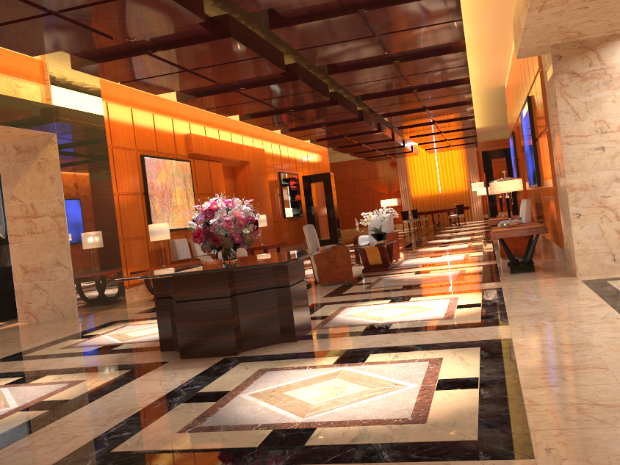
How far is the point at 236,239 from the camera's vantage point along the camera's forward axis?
5.91m

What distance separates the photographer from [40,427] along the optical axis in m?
4.00

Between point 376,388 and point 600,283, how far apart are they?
4.02 m

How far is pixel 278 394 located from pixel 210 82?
6.78 meters

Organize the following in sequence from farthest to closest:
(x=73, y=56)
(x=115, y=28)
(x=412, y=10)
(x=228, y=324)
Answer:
(x=73, y=56), (x=412, y=10), (x=115, y=28), (x=228, y=324)

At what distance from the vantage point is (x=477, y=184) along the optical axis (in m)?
15.7

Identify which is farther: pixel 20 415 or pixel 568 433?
pixel 20 415

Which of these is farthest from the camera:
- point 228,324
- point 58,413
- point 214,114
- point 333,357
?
point 214,114

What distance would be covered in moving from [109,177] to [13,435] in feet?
24.4

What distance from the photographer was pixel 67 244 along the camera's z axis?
31.7 feet

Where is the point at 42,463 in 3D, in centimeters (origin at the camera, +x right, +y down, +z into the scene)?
(-135, 116, 333)

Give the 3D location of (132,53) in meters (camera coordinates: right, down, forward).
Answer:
(-2.17, -2.19, 7.98)

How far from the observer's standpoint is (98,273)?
1027 centimetres

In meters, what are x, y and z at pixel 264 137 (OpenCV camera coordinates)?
(-1.35, -2.81, 19.09)

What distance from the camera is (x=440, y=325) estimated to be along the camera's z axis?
568 centimetres

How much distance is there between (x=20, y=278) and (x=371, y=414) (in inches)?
315

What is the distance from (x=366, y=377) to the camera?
4198mm

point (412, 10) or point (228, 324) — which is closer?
point (228, 324)

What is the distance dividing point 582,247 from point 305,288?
3.52 m

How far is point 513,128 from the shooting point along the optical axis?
16.2 m

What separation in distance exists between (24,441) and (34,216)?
6690mm

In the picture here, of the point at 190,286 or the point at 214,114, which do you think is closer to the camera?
the point at 190,286

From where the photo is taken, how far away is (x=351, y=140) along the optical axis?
20149 millimetres
